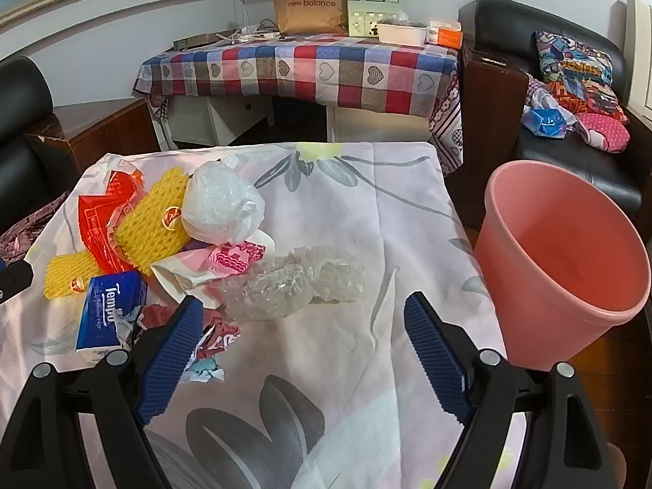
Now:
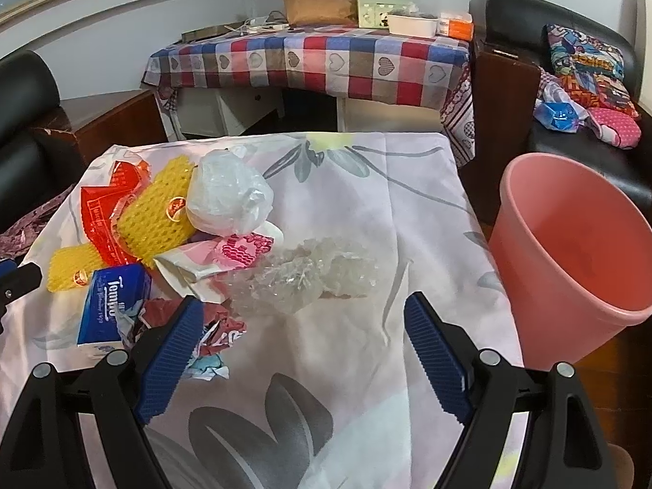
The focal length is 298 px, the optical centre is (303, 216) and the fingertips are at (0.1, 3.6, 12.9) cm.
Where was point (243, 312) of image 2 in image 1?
[237, 317]
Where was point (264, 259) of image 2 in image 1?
[256, 266]
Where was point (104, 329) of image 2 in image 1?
[103, 335]
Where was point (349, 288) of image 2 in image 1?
[338, 294]
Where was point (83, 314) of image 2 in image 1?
[81, 320]
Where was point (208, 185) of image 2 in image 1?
[202, 196]
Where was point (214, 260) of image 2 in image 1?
[209, 267]
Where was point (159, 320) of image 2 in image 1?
[157, 324]
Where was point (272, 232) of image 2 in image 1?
[264, 240]
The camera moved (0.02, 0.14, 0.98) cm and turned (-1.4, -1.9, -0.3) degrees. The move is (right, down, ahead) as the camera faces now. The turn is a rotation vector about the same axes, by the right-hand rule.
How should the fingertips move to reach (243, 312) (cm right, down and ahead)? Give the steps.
Match in image 1: (237, 317)
Lens distortion: small
Without the rotation = (237, 317) rotated by (1.4, 1.9, 0.3) degrees = (247, 308)
Disparity in x = 247 - 243 = 4 px, too small to triangulate
Depth by eye: about 18.1 cm
Right of the camera: about -3.8 cm
Down from the camera: about 6.2 cm
Offset = (right, down, depth) - fingertips = (-3.8, 6.2, 18.1) - (0.1, 3.6, 12.9) = (-3.9, 2.6, 5.2) cm
Is that point where the fingertips would close? no
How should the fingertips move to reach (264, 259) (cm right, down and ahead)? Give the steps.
Match in image 1: (256, 266)
Lens distortion: small
Without the rotation = (256, 266) rotated by (1.4, 1.9, 0.3) degrees = (266, 258)
Disparity in x = 266 - 264 = 2 px, too small to triangulate
Depth by eye: about 19.6 cm
Right of the camera = (x - centre x) * depth / focal length = (264 - 303) * 19.6 / 298 = -2.6 cm
Down from the camera = (y - centre y) * depth / focal length = (259 - 216) * 19.6 / 298 = 2.8 cm
Offset = (right, down, depth) - fingertips = (-2.6, 2.8, 19.6) - (0.1, 3.6, 12.9) = (-2.7, -0.8, 6.7) cm
Is that point where the fingertips would close? no
